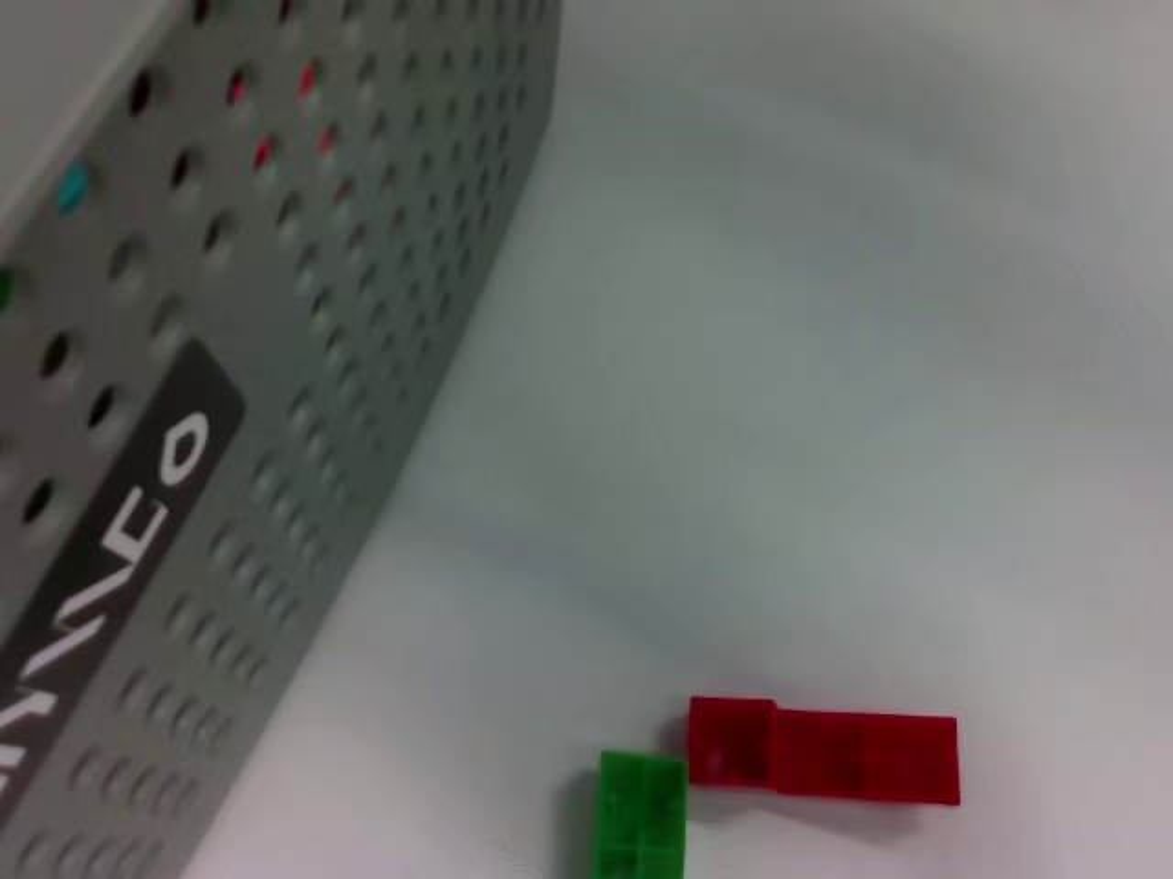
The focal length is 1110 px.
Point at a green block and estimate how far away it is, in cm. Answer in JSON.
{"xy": [642, 788], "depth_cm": 20.0}
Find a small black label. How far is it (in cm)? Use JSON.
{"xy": [87, 596], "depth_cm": 11.4}
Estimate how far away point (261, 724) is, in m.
0.19
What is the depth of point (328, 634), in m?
0.22
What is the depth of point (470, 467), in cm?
23.0
